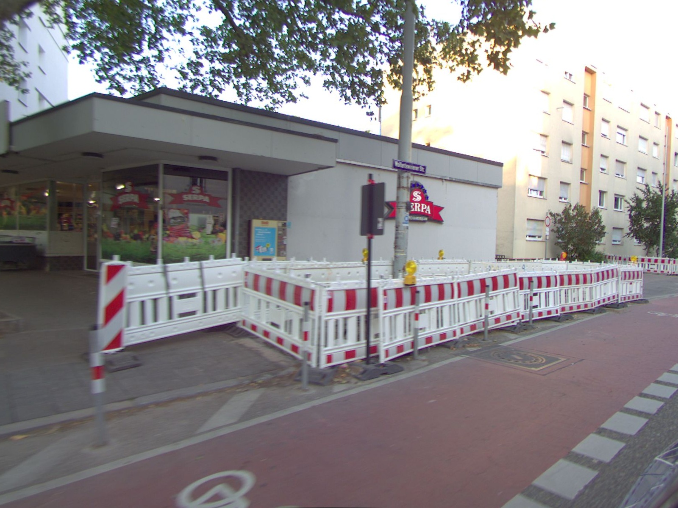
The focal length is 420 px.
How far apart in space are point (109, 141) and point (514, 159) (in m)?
24.3

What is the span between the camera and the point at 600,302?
1127cm

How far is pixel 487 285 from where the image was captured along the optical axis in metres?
7.37

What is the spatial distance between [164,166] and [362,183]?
521 cm

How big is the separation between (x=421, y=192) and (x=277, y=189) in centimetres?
501

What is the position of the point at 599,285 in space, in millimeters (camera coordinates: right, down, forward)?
(6932, 805, 11347)

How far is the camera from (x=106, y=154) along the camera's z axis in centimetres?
862

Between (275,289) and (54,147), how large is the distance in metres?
5.64

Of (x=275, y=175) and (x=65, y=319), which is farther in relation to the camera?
(x=275, y=175)

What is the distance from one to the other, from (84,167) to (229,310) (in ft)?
22.1

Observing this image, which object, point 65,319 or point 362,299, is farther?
point 65,319

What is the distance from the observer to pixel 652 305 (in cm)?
1217

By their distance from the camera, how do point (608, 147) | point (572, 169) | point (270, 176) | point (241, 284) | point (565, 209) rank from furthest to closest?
point (608, 147) → point (572, 169) → point (565, 209) → point (270, 176) → point (241, 284)

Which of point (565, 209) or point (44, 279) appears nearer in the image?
point (44, 279)

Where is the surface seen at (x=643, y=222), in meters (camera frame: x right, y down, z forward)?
(22.94, -2.33, 32.20)

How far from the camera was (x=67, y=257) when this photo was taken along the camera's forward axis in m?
12.5

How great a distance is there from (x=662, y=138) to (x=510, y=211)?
26.6m

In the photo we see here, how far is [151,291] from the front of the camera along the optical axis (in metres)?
5.55

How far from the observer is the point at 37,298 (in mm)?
7850

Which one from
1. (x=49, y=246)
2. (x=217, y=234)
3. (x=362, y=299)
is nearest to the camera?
(x=362, y=299)

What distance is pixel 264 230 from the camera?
9815 millimetres

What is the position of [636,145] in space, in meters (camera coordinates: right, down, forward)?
(26.01, -9.10, 37.22)

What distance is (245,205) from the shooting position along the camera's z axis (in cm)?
984
